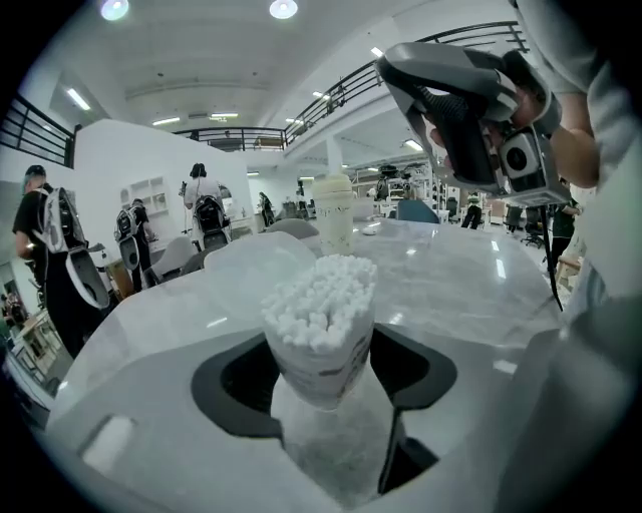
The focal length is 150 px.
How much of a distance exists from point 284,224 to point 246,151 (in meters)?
4.88

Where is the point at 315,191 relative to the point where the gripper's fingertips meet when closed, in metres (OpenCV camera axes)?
(-0.025, -0.181, 0.200)

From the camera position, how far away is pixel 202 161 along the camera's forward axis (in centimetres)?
228.9

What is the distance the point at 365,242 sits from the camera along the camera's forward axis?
45.4cm

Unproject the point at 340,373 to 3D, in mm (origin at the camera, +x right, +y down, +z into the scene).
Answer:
(14, 102, 107)

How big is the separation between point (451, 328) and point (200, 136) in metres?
5.96

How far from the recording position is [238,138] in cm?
368.8

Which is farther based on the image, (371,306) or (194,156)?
(194,156)

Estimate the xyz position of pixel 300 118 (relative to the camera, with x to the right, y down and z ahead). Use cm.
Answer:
(-77.6, -447.4, 408.8)

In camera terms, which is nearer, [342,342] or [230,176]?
[342,342]

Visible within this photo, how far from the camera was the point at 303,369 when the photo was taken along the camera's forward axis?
10.5cm

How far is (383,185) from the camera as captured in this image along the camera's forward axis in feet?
8.56

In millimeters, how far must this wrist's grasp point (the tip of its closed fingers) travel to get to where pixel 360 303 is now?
25

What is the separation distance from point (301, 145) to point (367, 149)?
2.18 metres

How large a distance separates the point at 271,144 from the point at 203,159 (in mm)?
3088

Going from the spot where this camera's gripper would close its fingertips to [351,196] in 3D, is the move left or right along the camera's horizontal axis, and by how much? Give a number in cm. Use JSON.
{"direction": "right", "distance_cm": 5.4}

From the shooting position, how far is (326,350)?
0.10m

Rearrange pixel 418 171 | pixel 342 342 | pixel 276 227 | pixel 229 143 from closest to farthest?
pixel 342 342 → pixel 276 227 → pixel 418 171 → pixel 229 143

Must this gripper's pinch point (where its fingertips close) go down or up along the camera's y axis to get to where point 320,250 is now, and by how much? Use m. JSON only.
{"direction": "up", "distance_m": 0.055}

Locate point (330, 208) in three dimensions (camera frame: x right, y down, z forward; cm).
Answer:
(1.5, -8.9, 30.8)

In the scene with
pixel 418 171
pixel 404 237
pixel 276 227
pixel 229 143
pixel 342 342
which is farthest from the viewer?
pixel 229 143

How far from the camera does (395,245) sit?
16.01 inches

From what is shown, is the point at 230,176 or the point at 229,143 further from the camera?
the point at 229,143

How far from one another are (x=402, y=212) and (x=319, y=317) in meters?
1.30

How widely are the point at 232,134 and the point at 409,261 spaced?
5919 mm

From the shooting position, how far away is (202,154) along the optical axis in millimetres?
2248

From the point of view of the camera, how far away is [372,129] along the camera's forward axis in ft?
9.48
